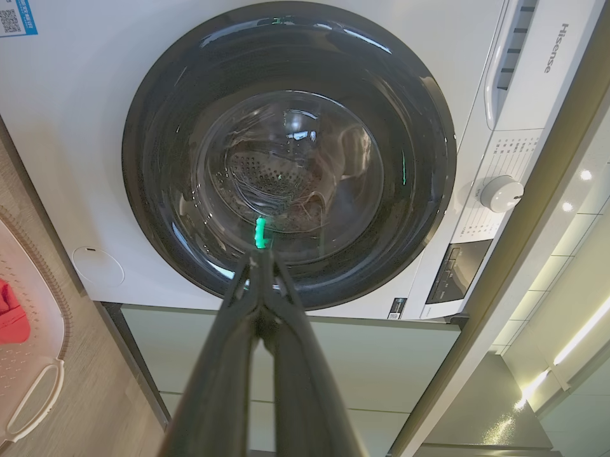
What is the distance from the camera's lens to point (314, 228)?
532 millimetres

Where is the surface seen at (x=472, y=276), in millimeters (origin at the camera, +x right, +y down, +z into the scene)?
(293, 84, 583)

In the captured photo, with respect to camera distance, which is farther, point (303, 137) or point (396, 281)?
point (396, 281)

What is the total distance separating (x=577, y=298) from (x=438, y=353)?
782 millimetres

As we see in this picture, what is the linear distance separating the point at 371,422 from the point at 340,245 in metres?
0.711

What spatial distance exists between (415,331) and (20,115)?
819 mm

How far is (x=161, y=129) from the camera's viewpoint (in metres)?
0.400

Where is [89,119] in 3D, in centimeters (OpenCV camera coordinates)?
(-31.5, -16.1, 41.6)

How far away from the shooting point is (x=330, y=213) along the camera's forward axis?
0.513 m

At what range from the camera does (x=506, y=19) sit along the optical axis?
0.346 meters

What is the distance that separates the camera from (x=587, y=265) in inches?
44.32

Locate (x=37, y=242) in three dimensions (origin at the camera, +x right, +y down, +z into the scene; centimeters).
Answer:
(-50.0, 2.7, 52.4)

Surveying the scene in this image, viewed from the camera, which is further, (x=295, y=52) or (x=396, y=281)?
(x=396, y=281)

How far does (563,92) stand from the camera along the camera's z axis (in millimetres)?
393

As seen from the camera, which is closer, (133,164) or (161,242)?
(133,164)

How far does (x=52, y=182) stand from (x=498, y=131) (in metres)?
0.684

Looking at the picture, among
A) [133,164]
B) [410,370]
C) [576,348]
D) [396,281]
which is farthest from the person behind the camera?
[576,348]

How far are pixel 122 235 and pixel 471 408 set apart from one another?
4.905 ft

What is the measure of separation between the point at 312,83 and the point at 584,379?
1.396 meters

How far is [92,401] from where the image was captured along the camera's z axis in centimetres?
73.0

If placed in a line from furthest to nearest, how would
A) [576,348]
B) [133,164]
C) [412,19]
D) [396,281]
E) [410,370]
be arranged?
1. [576,348]
2. [410,370]
3. [396,281]
4. [133,164]
5. [412,19]

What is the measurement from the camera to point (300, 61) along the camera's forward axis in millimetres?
364

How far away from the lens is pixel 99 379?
0.757 m
